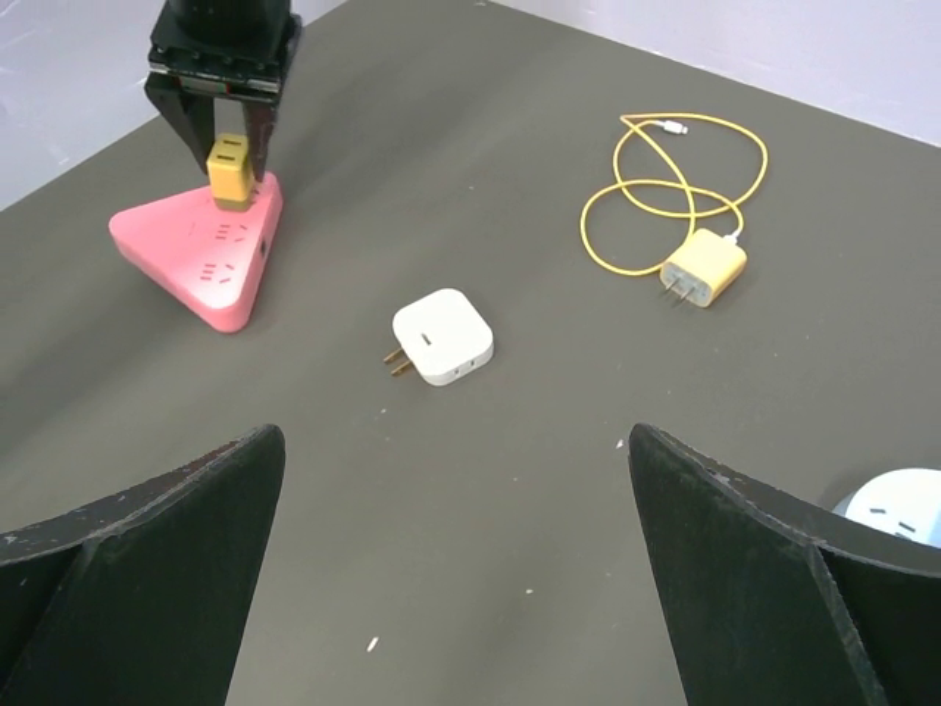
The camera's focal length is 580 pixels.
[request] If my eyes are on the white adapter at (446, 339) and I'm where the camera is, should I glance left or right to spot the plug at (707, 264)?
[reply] right
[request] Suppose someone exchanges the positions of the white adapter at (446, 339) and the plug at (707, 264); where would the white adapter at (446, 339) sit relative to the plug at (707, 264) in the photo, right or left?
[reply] right
